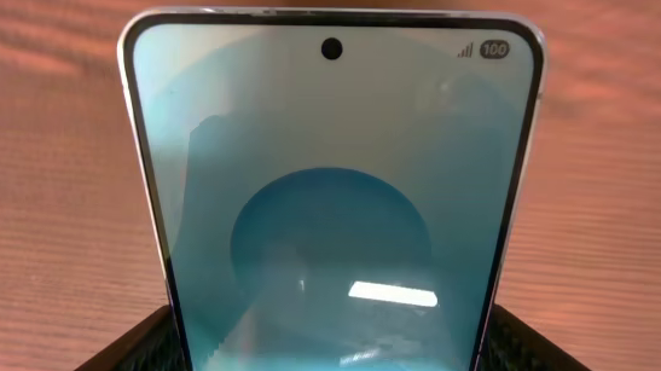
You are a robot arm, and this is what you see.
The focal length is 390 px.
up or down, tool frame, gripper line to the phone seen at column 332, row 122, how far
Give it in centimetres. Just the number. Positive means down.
-5.2
